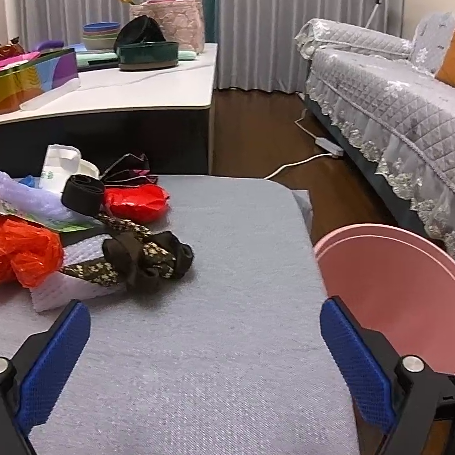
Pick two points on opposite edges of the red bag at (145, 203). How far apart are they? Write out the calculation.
Actual span: about 6.5 cm
Edges: (105, 207), (167, 202)
Apparent span = sqrt((167 - 105)^2 + (207 - 202)^2) = 62 px
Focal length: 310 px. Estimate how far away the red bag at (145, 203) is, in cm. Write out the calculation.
Depth = focal length * actual span / apparent span = 310 * 6.5 / 62 = 32.5 cm
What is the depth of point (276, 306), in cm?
23.9
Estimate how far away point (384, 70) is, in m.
0.866
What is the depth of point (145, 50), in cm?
58.1
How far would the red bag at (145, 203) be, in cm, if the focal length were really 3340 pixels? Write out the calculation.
Depth = focal length * actual span / apparent span = 3340 * 6.5 / 62 = 350.2 cm
